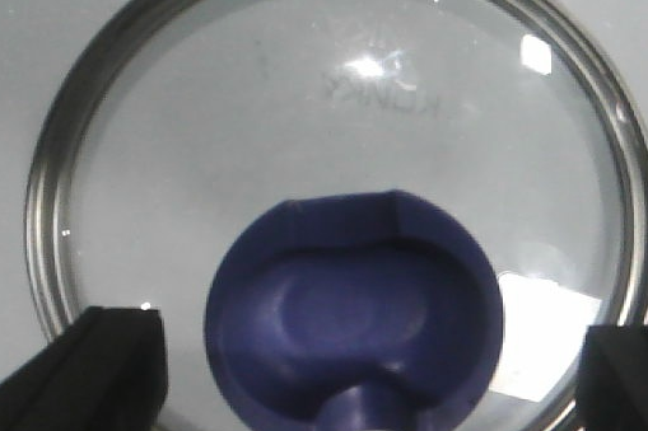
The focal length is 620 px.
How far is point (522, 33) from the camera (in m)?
0.171
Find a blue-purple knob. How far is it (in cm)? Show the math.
Location: (350, 321)
Opposite edges: (206, 344), (501, 307)
Apparent span = sqrt((501 - 206)**2 + (344 - 307)**2) = 297 px
Physical span ~ 6.0 cm
Distance from the camera = focal length * physical span / apparent span = 620 * 6.0 / 297 = 12.5 cm
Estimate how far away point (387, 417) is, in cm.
13.4
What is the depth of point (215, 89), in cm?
17.0
